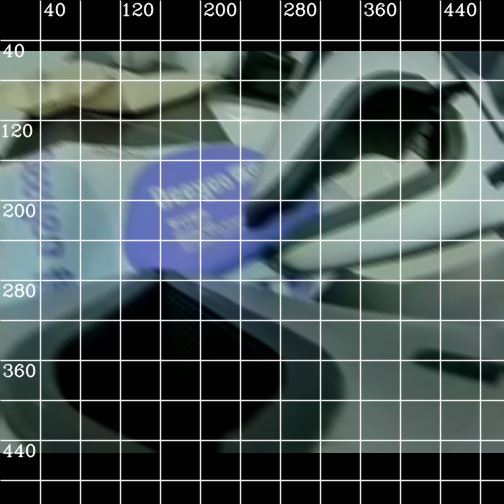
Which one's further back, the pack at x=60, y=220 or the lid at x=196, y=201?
The lid

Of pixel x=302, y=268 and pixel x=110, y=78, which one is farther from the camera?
Pixel x=110, y=78

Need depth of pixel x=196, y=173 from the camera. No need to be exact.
Around 14cm

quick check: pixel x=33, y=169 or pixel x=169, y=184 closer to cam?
Pixel x=33, y=169

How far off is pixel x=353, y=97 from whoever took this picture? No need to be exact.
Around 11cm

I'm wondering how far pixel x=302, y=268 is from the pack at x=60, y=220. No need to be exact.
Around 9cm

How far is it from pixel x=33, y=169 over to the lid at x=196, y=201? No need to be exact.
Around 8cm

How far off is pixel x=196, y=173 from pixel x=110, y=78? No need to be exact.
Around 12cm

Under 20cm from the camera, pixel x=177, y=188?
Yes

